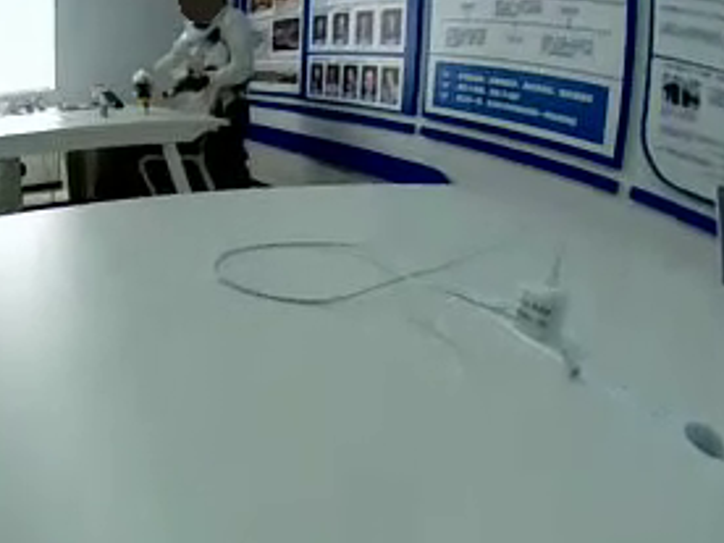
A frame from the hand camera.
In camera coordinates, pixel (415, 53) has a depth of 2.82 m.
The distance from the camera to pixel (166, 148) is 2.06 m.
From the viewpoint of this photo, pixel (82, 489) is 0.20 m away.
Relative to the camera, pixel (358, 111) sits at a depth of 3.29 m.
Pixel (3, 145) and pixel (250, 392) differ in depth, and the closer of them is pixel (250, 392).
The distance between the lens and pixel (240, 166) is 2.45 m.
